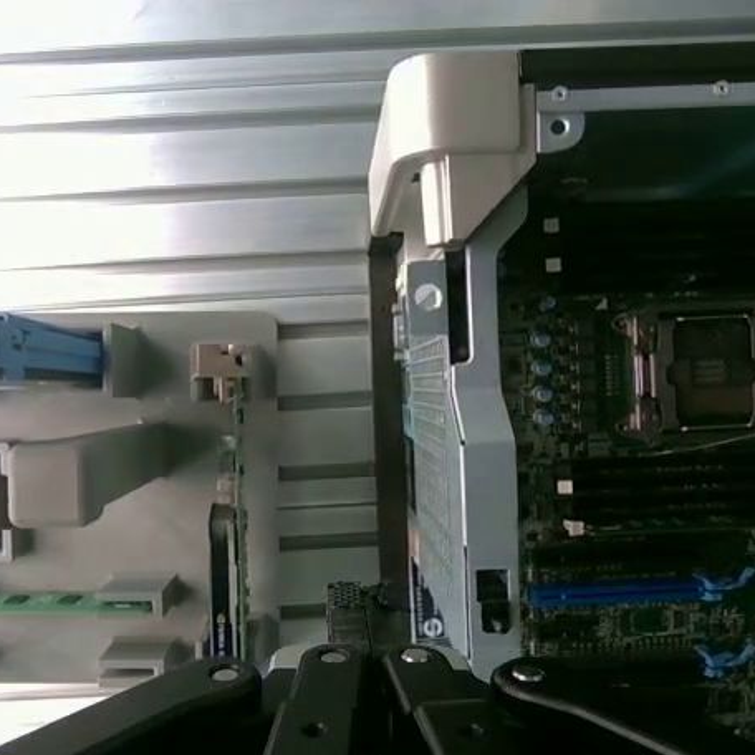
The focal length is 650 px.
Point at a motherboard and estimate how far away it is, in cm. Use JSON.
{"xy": [682, 338], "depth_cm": 34.5}
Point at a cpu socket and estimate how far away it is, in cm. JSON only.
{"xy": [707, 360], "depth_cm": 34.5}
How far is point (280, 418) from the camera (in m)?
0.368
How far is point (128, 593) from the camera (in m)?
0.344
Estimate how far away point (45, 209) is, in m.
0.366
